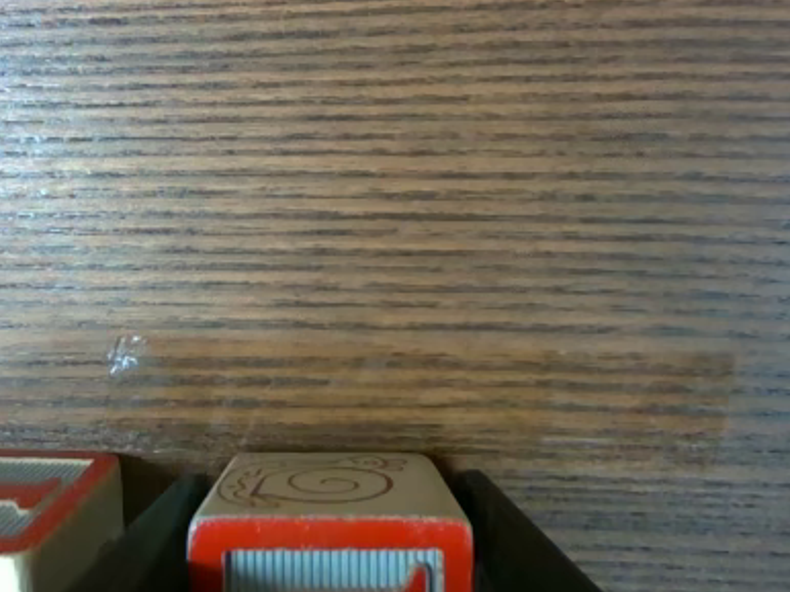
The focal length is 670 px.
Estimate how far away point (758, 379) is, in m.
0.095
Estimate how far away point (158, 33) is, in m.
0.094
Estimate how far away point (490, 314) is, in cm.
9.6
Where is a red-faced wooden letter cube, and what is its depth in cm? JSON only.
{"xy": [328, 531], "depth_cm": 6.9}
